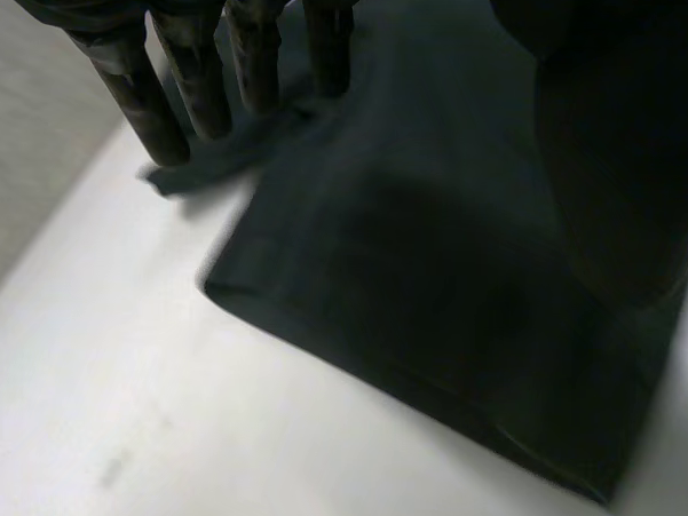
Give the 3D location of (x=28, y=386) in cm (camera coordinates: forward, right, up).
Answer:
(51.8, -37.0, -15.0)

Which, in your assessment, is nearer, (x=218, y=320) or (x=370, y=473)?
(x=370, y=473)

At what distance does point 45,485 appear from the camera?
0.428 metres

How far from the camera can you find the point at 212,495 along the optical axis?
0.344 m

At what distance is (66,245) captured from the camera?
64.2 centimetres

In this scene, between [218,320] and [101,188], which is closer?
[218,320]

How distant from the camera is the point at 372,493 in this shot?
28.9 centimetres

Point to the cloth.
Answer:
(433, 270)

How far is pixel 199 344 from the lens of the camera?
16.88 inches

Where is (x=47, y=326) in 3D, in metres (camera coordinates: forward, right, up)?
(0.563, -0.376, -0.087)

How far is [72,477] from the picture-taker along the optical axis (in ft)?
1.372

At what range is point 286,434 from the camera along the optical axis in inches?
13.32

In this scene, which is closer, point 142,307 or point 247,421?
point 247,421

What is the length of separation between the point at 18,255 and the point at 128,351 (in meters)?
0.377

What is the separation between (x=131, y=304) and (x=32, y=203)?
33.4cm

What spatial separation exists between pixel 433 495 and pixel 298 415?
11.5cm

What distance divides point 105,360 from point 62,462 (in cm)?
10.3

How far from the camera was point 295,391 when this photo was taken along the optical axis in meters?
0.352
